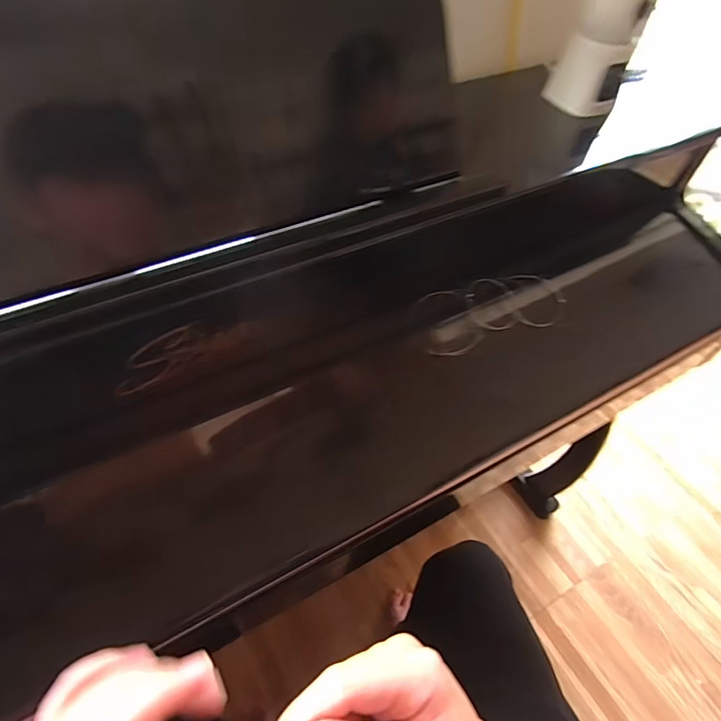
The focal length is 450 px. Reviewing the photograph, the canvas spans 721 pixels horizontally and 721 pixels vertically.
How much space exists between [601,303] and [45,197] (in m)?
1.060

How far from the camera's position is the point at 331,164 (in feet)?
5.389

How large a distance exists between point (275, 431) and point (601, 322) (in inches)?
38.32

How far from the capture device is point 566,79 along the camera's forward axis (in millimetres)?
557

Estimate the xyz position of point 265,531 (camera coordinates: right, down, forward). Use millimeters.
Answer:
(-310, 561, 1392)

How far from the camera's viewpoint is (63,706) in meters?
0.196

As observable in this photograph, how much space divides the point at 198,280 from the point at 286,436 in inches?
43.99

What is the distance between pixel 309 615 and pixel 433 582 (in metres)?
0.499

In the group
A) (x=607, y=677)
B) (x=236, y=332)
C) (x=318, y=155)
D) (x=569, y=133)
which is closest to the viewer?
(x=236, y=332)

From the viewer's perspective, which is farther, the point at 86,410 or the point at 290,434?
the point at 290,434

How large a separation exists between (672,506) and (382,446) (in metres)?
0.846

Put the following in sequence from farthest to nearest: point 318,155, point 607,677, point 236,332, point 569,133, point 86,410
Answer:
point 318,155 → point 607,677 → point 569,133 → point 86,410 → point 236,332

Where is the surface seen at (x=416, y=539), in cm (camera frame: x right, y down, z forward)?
(14.3, 46.2, 108.7)

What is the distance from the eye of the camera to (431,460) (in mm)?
1448

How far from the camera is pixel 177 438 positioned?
1.263 meters

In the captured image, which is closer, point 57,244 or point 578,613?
point 57,244

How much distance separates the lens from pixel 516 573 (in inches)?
41.89

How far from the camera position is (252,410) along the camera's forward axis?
4.579 ft

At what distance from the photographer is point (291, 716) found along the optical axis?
0.170 metres

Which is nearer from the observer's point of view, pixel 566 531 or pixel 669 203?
pixel 669 203

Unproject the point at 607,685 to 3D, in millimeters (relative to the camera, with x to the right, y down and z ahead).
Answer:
(555, 733, 911)

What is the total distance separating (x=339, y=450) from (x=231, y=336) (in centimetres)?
114.1

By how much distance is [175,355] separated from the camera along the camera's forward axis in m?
0.381
